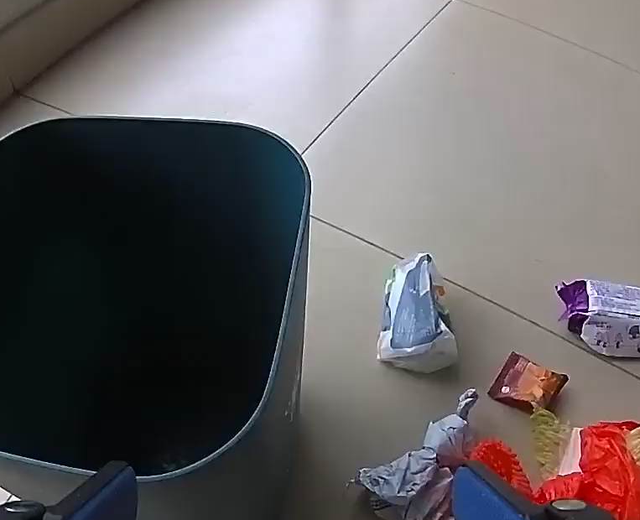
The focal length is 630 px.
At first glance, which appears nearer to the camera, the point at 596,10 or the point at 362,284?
the point at 362,284

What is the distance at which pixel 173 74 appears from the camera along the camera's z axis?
2.864 feet

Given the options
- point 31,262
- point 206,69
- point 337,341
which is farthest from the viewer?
point 206,69

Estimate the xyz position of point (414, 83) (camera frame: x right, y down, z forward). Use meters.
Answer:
(0.134, -0.249, 0.865)

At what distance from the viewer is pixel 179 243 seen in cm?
45.3

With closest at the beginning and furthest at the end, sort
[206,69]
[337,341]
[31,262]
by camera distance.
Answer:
[31,262] → [337,341] → [206,69]

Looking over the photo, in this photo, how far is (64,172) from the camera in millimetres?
410

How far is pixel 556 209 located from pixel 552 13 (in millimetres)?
519

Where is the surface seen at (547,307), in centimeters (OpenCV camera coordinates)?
(23.6, 4.6, 62.9)

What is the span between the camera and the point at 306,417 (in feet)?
1.80

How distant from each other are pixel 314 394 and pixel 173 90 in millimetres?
498

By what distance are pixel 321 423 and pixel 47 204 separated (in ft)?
0.97

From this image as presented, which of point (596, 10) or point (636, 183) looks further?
point (596, 10)

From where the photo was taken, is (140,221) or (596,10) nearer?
(140,221)

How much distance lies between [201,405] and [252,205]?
21.2 cm

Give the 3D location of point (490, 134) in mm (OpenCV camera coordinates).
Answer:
(222, -165, 801)

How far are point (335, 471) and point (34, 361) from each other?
26.4 cm

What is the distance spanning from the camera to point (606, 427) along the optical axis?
0.49 meters

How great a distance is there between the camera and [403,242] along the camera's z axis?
0.68m

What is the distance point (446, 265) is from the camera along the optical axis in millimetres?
661

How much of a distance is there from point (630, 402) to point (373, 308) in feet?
0.90

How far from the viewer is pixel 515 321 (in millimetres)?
616

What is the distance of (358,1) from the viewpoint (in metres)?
1.02
